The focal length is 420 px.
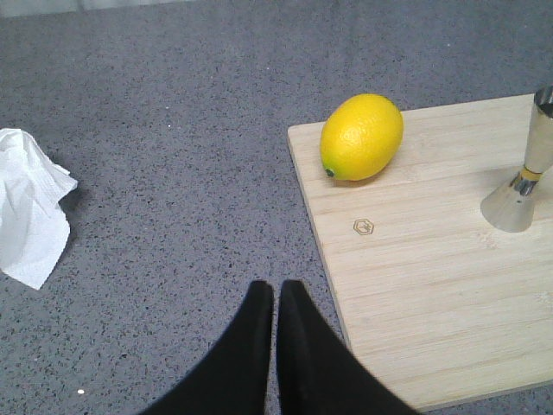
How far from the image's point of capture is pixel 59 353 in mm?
318

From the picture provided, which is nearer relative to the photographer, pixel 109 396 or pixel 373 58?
pixel 109 396

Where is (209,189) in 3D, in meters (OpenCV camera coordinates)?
(-0.066, 0.000, 0.418)

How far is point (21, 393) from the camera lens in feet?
0.982

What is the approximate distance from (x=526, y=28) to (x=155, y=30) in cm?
52.2

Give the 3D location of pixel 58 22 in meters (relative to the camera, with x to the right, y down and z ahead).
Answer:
(-0.319, -0.245, 0.628)

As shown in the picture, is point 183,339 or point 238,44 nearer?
point 183,339

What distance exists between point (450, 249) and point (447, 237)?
12mm

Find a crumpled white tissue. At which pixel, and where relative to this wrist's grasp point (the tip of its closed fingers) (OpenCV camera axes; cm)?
[30,207], offset (-21.9, -1.7, 26.7)

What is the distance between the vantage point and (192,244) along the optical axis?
1.237 ft

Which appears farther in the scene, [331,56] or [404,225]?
[331,56]

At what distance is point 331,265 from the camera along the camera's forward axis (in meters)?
0.340

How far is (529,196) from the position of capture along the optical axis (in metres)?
0.350

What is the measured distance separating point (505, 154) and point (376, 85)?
173mm

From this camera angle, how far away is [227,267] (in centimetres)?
36.1

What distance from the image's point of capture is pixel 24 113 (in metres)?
0.495

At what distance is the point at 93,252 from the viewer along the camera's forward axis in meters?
0.373

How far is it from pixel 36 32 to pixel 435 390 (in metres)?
0.656
